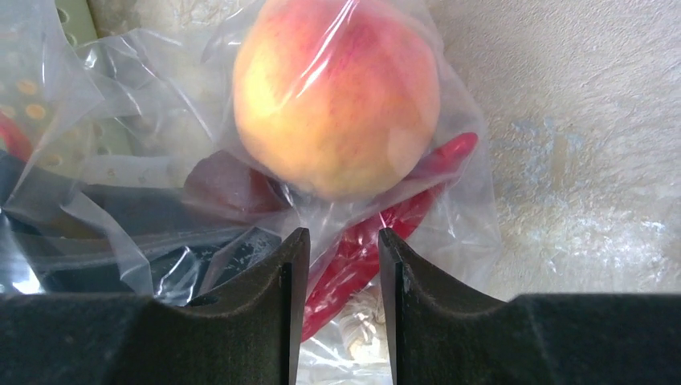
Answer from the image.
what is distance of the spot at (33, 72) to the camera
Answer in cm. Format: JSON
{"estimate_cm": 21.3}
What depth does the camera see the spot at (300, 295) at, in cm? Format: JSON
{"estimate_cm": 12.1}
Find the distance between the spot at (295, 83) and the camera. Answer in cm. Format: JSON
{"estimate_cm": 11.3}
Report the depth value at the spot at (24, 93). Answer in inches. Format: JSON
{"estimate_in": 8.2}
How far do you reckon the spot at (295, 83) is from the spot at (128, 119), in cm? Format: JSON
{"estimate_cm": 18.3}
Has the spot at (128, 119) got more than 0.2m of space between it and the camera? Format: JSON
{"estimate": true}
